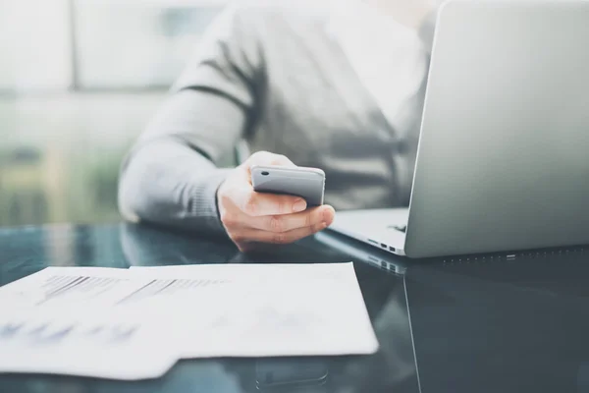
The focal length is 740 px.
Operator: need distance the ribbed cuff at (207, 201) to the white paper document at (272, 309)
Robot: 31.1 cm
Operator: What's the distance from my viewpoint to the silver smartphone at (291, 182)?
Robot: 76.3 cm
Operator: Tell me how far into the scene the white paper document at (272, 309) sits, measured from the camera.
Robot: 63.1 cm
